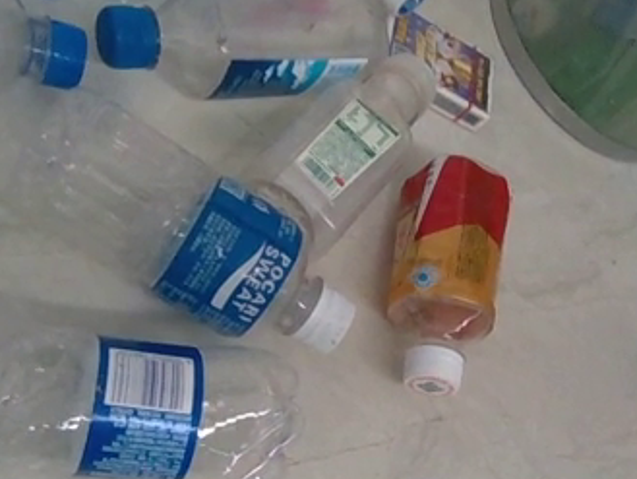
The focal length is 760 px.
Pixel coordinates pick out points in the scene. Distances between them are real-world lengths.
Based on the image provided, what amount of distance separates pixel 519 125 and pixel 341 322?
28.3cm

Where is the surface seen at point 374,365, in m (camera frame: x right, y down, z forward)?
(0.031, 0.069, 0.413)

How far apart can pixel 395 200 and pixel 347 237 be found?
4.9cm

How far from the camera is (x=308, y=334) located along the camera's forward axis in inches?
14.06

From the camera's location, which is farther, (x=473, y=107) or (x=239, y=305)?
(x=473, y=107)

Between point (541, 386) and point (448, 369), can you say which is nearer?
point (448, 369)

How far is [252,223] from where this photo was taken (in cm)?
33.4

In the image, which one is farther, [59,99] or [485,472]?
[485,472]

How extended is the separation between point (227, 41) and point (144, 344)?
6.55 inches

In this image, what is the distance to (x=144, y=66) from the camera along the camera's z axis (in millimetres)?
393

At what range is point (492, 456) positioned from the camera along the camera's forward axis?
42.6cm

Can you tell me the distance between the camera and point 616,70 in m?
0.538

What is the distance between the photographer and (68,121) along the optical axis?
0.319m

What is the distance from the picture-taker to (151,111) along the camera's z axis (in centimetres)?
41.3

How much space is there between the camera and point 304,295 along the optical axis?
35.7 cm

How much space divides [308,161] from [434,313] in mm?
101

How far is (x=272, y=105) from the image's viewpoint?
0.457 m

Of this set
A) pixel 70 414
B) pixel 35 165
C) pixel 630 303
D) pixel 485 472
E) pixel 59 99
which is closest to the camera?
pixel 70 414

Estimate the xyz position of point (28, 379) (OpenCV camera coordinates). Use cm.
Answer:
(-10.4, 5.0, 27.5)

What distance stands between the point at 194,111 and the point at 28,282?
0.137m

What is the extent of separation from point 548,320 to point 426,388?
0.469 feet

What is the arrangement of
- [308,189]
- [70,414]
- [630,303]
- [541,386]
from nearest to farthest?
[70,414], [308,189], [541,386], [630,303]

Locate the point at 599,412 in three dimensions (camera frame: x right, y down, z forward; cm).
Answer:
(18.4, 11.3, 48.5)
